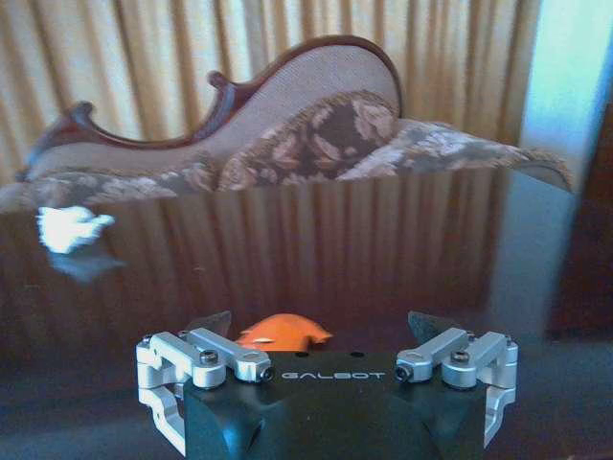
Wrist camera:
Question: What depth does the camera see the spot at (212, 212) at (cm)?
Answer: 46.7

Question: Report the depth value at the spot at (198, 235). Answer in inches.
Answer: 16.0

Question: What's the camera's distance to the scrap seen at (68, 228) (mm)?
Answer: 395

